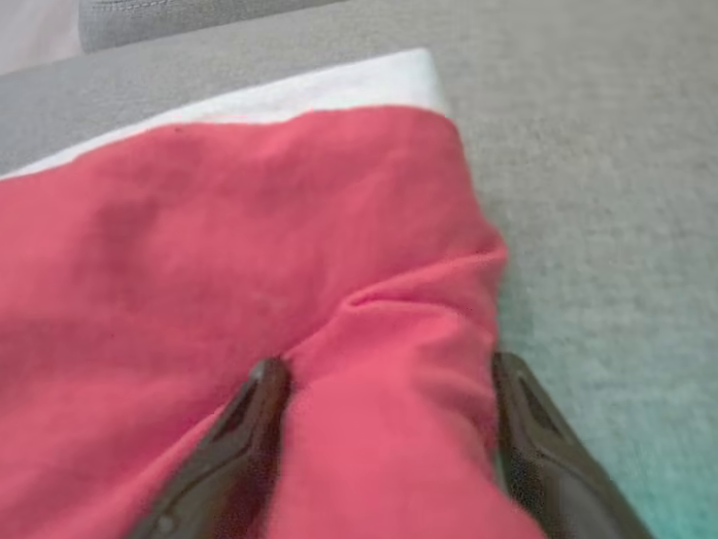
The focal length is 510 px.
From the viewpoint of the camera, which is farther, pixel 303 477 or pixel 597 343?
pixel 597 343

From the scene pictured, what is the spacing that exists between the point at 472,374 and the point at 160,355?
0.06 meters

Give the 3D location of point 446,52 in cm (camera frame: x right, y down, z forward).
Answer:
(2.8, -7.0, 17.3)

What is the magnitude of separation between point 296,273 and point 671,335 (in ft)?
0.24

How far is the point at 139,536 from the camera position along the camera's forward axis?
0.216ft

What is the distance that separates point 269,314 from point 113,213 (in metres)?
0.04

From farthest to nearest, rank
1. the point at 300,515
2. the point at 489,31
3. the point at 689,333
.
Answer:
the point at 489,31 → the point at 689,333 → the point at 300,515

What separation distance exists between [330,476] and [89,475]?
0.04m

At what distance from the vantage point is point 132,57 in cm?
22.5

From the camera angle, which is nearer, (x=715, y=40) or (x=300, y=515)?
(x=300, y=515)

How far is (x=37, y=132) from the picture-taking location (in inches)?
7.95

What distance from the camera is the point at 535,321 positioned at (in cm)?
10.2

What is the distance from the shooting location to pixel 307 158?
4.11 inches

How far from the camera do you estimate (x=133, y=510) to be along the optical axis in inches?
3.07

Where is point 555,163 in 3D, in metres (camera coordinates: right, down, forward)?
(0.049, -0.026, 0.129)

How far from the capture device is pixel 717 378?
8.8cm

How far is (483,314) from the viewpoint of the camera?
0.312 feet

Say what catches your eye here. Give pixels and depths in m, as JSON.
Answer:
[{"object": "folded garment", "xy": [28, 331], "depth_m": 0.094}]
